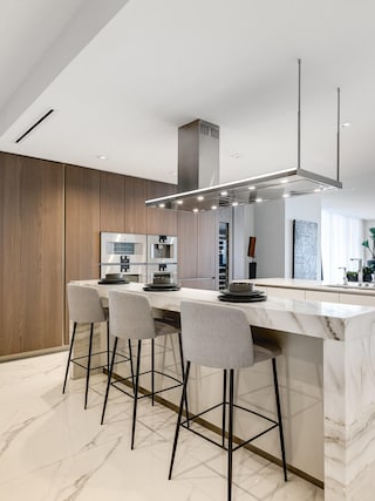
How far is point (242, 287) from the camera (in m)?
2.129
